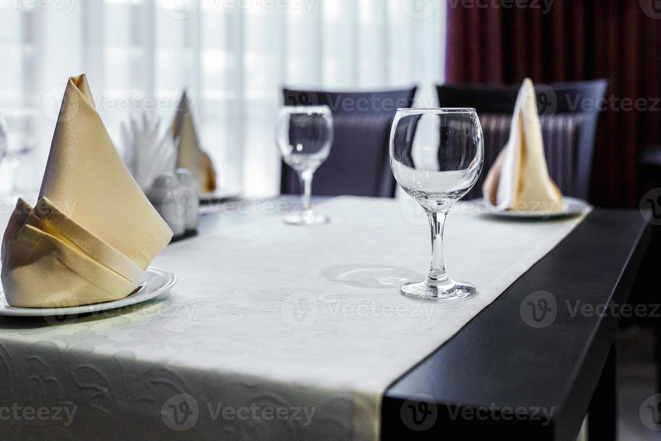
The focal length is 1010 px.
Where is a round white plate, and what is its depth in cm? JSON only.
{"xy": [567, 209], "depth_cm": 163.9}
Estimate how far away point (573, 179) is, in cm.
214.1
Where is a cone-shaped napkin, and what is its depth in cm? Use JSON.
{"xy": [523, 164], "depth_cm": 160.6}
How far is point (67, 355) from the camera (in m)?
1.02
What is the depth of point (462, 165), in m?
1.12
